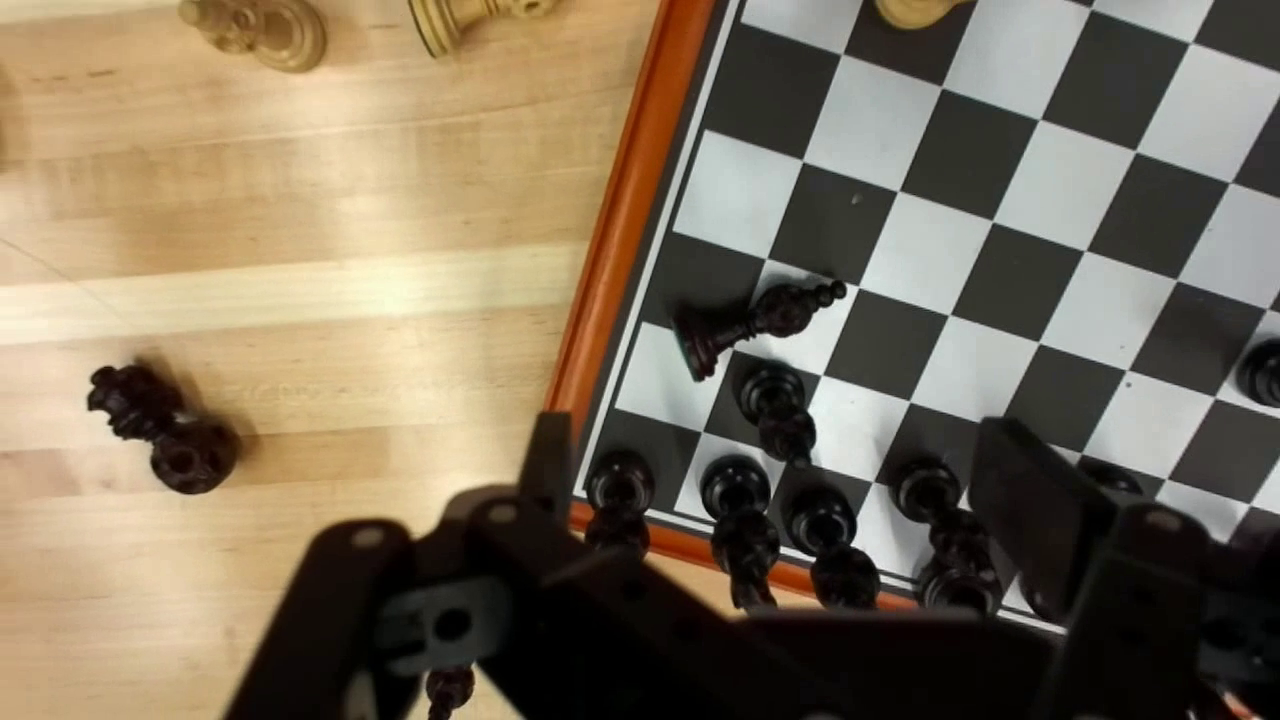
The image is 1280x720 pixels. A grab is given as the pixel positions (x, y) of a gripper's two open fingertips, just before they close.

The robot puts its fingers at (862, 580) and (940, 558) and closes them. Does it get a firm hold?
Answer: No

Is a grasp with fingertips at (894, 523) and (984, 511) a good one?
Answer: Yes

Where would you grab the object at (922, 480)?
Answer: [[894, 536], [973, 489]]

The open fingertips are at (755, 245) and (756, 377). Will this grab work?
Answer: Yes

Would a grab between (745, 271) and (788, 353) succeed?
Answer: Yes

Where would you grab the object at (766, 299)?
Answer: [[735, 275], [783, 358]]

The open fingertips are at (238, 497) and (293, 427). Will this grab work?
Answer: No

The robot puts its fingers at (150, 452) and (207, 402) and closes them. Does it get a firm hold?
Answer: Yes

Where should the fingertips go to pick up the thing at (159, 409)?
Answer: [[145, 455], [195, 391]]

